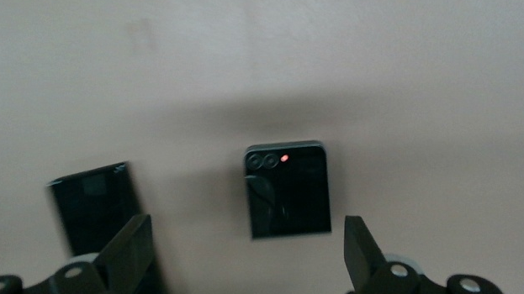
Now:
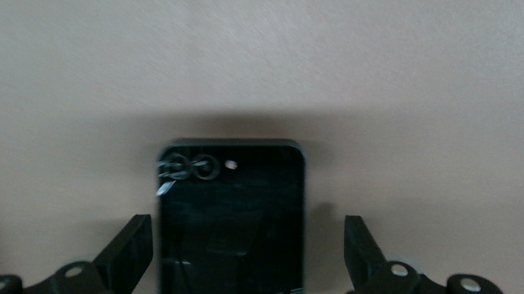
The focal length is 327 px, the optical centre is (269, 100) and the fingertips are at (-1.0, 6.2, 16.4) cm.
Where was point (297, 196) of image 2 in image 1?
[323, 174]
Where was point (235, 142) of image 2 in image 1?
[287, 145]
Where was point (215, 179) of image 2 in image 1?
[276, 166]
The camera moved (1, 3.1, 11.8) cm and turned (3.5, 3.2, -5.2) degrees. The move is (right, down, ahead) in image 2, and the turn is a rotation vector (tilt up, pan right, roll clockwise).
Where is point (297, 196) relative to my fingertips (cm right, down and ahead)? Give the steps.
Same point in image 1: (323, 174)
Lens distortion: small
With the camera's turn undone = (323, 174) rotated by (-3.5, -3.2, 5.2) degrees = (297, 199)
Parallax in y = 199 − 196 = 3 px, too small to triangulate
Estimated depth ≈ 14.9 cm
Right of the camera = (x − centre x) × depth / focal length = (297 − 269) × 14.9 / 327 = 1.3 cm
Down from the camera = (y − centre y) × depth / focal length = (196 − 100) × 14.9 / 327 = 4.4 cm
Offset = (right, down, depth) − fingertips = (1.3, 4.4, 14.9) − (-1.0, 6.2, 16.4) = (2.3, -1.8, -1.5) cm
If I closed now, would that point be between the fingertips? no
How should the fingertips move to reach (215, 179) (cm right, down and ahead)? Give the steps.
Same point in image 1: (276, 166)
Lens distortion: small
With the camera's turn undone = (276, 166) rotated by (-3.5, -3.2, 5.2) degrees = (251, 187)
Parallax in x = 251 − 215 = 36 px
Pixels from centre = 251 − 269 = -18 px
Depth = (focal length × move right − pixels from centre × move ahead) / parallax = (327 × 1 − (-18) × 11.8) / 36 = (327 − (-212.4)) / 36 = 539.4 / 36 = 15.0 cm
Right of the camera = (x − centre x) × depth / focal length = (215 − 269) × 15.0 / 327 = -2.5 cm
Down from the camera = (y − centre y) × depth / focal length = (179 − 100) × 15.0 / 327 = 3.6 cm
Offset = (right, down, depth) − fingertips = (-2.5, 3.6, 15.0) − (-1.0, 6.2, 16.4) = (-1.5, -2.6, -1.4) cm
If I closed now, would that point be between the fingertips? no
